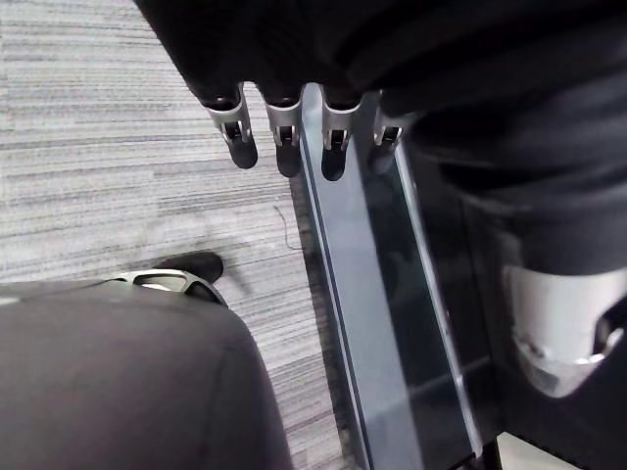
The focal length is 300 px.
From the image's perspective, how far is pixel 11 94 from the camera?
0.490 meters

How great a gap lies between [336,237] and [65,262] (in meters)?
0.459

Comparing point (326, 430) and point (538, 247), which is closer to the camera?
point (538, 247)

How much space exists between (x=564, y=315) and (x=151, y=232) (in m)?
0.599

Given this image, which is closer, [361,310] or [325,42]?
[325,42]

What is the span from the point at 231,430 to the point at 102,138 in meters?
0.604

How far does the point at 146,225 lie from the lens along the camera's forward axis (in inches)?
21.45

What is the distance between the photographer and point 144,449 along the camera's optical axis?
0.319 ft

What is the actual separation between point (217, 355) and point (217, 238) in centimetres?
47.1

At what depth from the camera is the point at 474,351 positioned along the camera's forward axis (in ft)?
2.013

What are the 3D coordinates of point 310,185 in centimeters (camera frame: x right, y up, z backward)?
(-2.2, 10.2, -52.4)

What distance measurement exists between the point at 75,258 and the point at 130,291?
43.1 cm

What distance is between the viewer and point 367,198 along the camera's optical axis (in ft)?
1.838

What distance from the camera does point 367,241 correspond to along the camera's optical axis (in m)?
0.554

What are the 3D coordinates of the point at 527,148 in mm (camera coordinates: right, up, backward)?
(41, 19, -61)

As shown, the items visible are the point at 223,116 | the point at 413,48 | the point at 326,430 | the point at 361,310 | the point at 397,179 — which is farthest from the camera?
the point at 326,430

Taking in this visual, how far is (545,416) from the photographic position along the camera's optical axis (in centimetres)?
55.8

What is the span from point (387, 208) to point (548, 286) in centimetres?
49.8

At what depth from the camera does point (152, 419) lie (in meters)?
0.107

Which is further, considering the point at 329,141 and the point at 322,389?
the point at 322,389

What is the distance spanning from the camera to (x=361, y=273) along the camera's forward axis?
1.782ft

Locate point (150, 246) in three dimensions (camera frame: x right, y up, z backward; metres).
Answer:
(-0.313, -0.004, -0.544)

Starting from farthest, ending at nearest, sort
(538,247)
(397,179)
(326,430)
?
1. (326,430)
2. (397,179)
3. (538,247)
